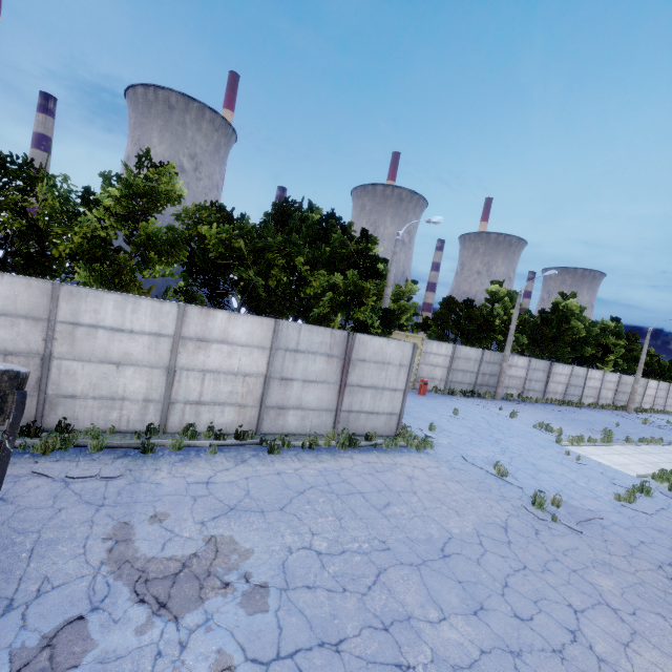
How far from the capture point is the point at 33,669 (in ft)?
11.6

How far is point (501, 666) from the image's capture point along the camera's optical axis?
14.9 ft

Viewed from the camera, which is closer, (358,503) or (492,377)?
(358,503)

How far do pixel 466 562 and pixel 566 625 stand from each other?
1.64 m

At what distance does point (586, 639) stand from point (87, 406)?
1127 centimetres

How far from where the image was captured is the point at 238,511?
6738 millimetres

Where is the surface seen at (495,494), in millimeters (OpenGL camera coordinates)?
(4631, -4600, -9781)

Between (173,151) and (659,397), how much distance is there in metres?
93.9

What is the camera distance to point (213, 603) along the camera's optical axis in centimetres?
466

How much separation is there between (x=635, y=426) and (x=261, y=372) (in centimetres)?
3138

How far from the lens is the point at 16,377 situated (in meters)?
4.16

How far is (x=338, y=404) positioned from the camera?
1190 centimetres

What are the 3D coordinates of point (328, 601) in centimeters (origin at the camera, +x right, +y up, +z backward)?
(-12, -399, -505)

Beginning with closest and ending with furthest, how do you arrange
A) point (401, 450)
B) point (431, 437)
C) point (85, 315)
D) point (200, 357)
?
1. point (85, 315)
2. point (200, 357)
3. point (401, 450)
4. point (431, 437)

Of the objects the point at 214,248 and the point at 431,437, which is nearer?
the point at 214,248

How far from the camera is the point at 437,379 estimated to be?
82.3ft

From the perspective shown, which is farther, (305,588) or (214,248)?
(214,248)

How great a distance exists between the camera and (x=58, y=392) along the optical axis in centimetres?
838

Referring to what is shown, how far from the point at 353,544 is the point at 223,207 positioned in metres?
12.9

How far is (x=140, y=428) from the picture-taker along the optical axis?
9281 mm

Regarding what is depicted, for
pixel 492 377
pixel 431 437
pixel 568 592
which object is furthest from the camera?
pixel 492 377

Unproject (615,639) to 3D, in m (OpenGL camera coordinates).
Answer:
(4.46, -4.85, -5.36)

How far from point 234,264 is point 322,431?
7.02 metres
